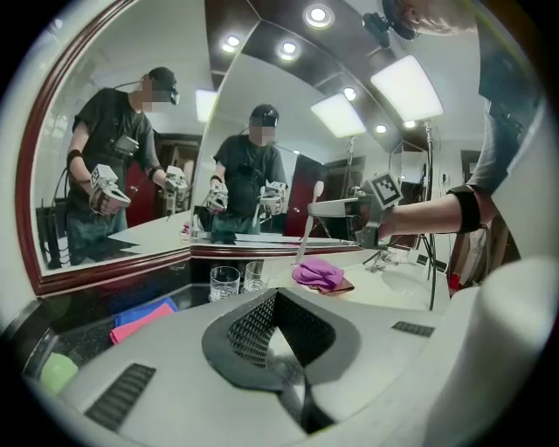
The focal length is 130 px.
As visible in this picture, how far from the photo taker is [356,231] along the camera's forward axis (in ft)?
0.791

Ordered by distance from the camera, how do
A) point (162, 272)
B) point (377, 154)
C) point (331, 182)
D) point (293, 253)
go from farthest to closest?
point (331, 182)
point (377, 154)
point (293, 253)
point (162, 272)

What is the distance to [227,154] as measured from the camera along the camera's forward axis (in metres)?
0.875

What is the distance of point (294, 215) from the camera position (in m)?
2.009

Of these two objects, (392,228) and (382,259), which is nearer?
(392,228)

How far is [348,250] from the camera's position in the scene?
662 mm

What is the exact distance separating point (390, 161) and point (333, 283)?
1.705 m

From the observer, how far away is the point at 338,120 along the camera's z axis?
0.811 metres

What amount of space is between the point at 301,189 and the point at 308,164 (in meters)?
0.417

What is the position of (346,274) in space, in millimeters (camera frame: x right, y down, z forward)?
(374, 276, 607)

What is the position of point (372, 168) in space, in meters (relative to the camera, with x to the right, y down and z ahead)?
(1.252, -0.691, 1.381)

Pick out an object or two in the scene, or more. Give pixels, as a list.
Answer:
- toothbrush (304, 235)
- cups (224, 282)

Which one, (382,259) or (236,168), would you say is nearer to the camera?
(382,259)

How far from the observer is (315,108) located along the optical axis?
0.777 meters

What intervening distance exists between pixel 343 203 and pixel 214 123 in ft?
6.411

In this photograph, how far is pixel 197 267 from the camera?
0.349m

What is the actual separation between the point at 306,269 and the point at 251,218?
72.4 cm

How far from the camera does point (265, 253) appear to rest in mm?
439
